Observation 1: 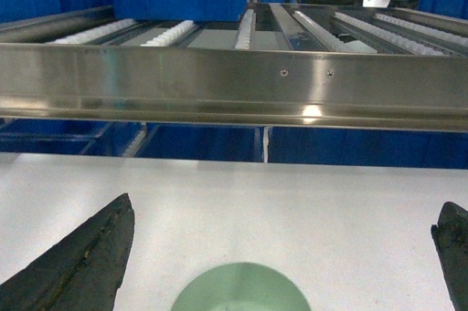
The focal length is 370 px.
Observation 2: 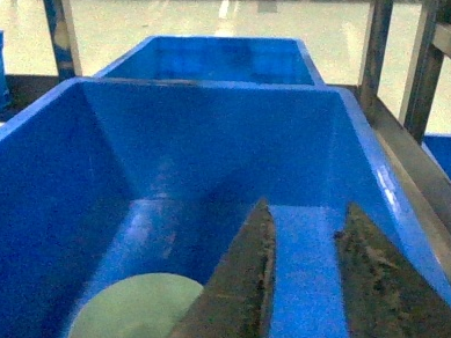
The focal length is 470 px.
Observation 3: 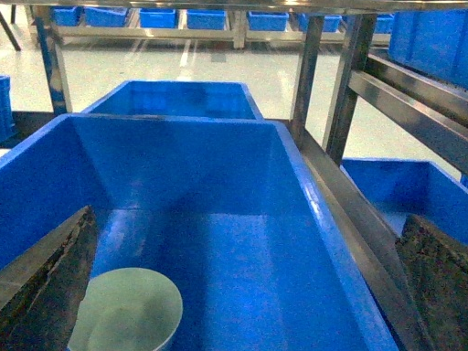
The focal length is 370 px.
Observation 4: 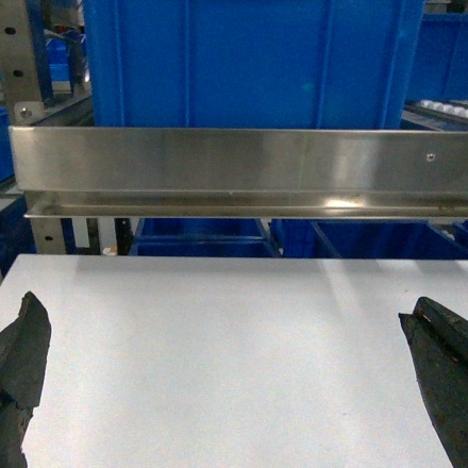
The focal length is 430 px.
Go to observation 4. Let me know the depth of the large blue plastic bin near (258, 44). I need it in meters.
0.418 m

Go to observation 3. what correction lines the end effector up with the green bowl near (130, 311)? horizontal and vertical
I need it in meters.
0.113 m to the left, 0.323 m down

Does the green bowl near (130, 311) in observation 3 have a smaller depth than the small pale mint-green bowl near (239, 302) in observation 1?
No

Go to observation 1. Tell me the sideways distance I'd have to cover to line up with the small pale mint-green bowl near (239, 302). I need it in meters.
0.023 m to the left

